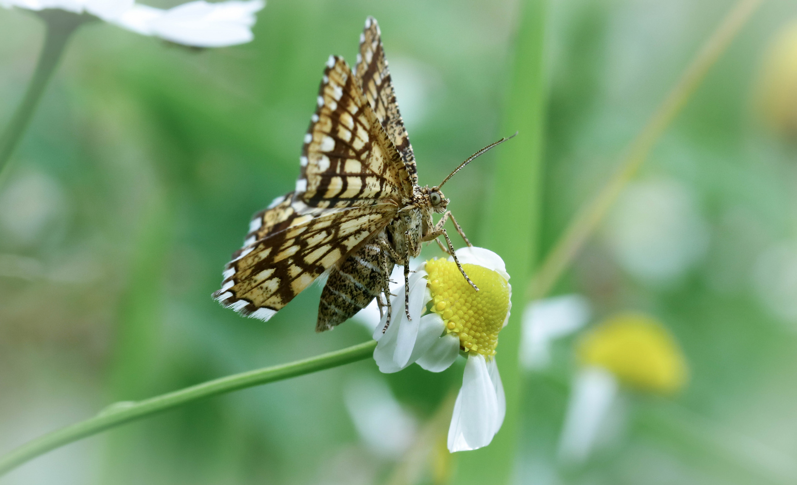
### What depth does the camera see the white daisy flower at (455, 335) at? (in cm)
5.2 cm

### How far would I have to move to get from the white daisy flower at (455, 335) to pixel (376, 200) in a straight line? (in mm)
11 mm

